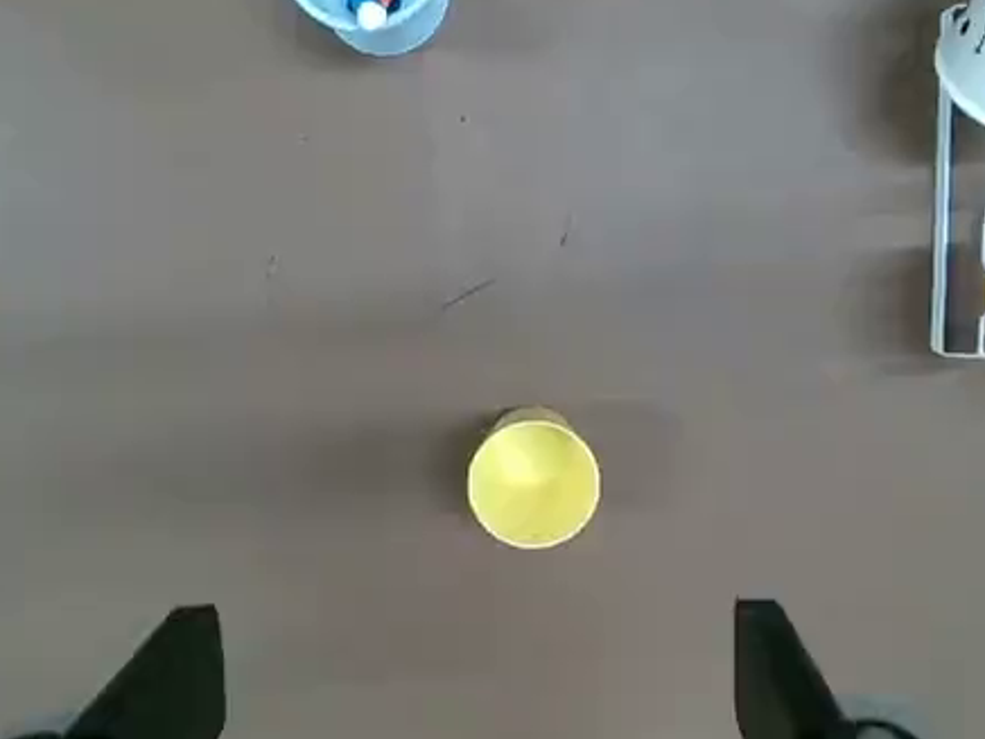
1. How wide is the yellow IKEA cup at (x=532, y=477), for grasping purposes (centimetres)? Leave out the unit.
7.9
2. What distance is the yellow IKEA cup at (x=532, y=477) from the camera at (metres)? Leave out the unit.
0.534
